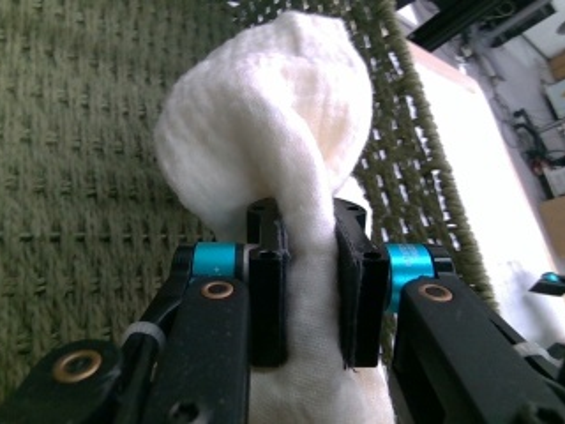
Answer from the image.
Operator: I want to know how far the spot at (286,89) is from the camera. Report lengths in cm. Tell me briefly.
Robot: The distance between the lens and the spot at (286,89) is 10.7 centimetres.
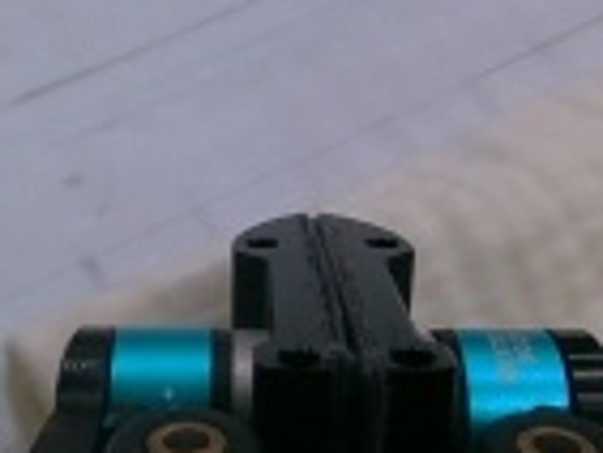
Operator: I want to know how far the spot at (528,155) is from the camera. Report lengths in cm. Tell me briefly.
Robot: The distance between the lens and the spot at (528,155) is 16.9 centimetres.
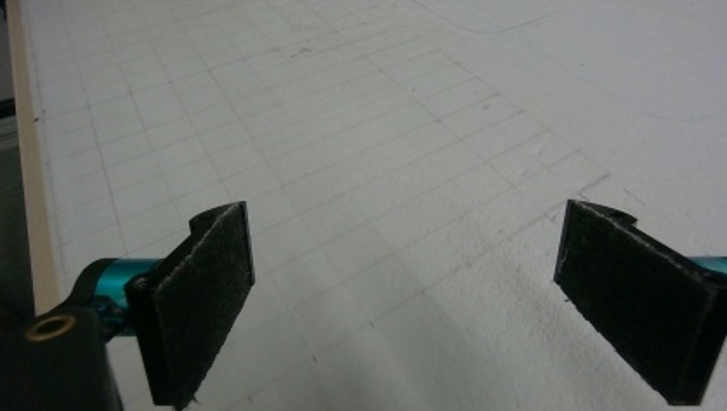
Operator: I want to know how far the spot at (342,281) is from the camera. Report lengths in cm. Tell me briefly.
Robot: The distance between the lens and the spot at (342,281) is 15.2 centimetres.
